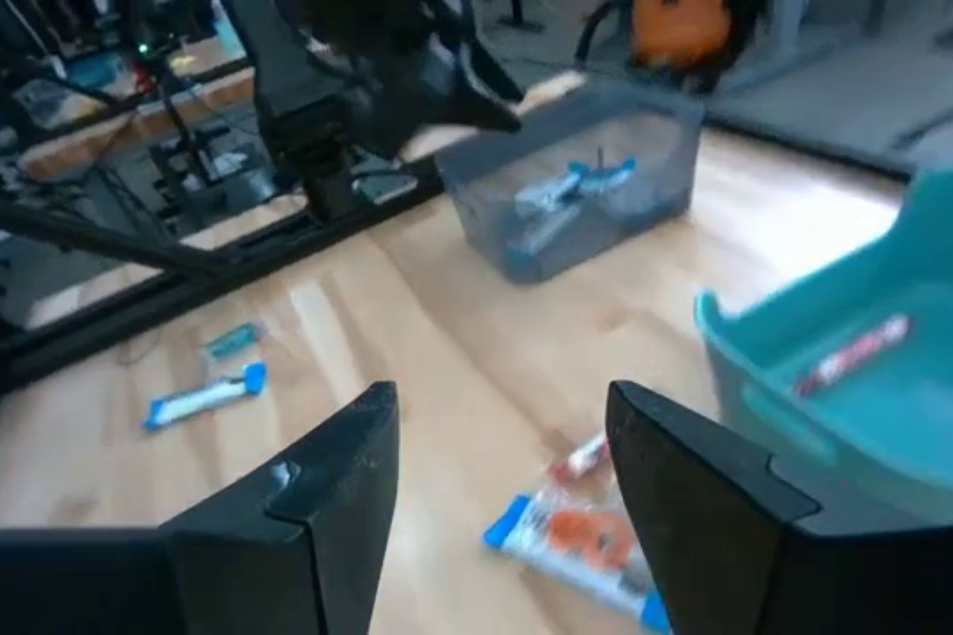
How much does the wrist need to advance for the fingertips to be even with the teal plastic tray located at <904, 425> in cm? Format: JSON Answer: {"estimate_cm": 15.2}
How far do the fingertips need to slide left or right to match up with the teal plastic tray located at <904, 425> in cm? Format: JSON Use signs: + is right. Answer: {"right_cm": 20.8}
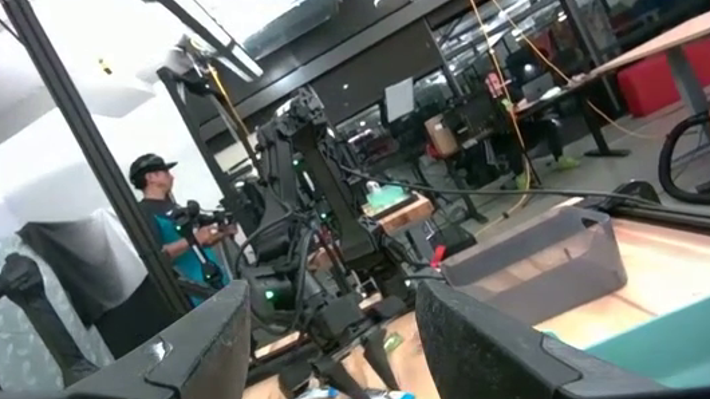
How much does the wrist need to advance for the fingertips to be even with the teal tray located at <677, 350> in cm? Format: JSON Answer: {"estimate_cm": 18.7}
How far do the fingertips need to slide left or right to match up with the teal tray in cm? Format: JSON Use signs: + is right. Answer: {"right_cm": 27.8}
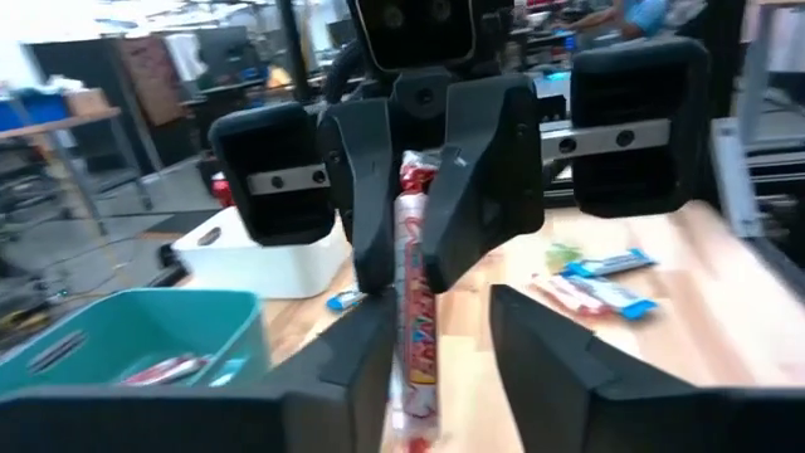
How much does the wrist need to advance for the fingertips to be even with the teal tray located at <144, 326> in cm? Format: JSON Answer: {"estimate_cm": 26.4}
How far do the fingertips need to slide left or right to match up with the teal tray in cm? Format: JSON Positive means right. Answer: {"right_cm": -28.4}
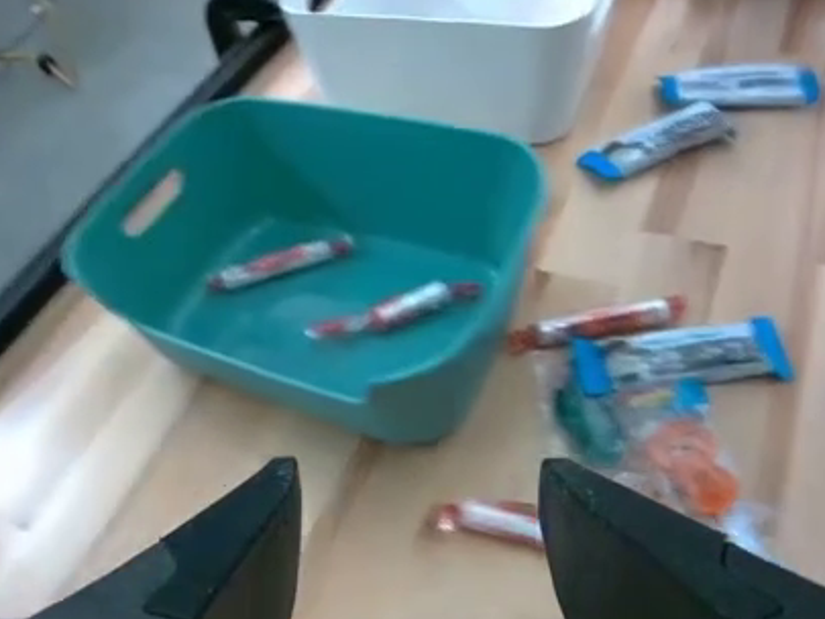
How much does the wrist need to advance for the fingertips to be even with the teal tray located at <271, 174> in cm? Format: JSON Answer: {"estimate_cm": 30.2}
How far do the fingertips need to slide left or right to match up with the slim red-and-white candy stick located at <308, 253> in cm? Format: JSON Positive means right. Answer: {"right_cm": -4.1}
